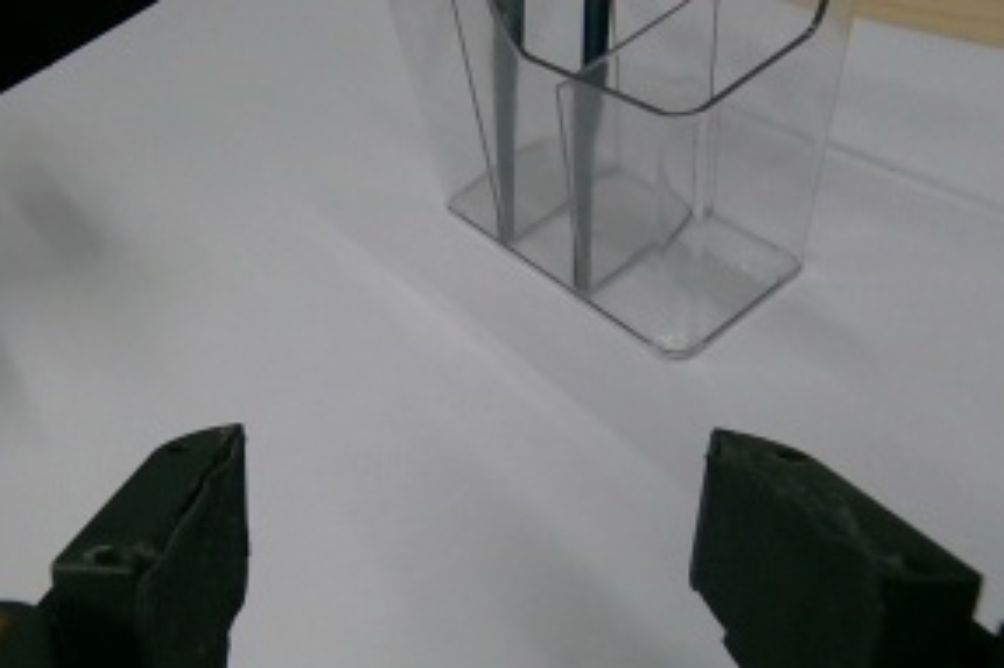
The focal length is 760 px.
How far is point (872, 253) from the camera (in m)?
0.24
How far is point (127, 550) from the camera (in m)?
0.07
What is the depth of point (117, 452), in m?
0.28
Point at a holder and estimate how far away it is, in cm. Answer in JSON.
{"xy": [638, 194], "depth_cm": 19.9}
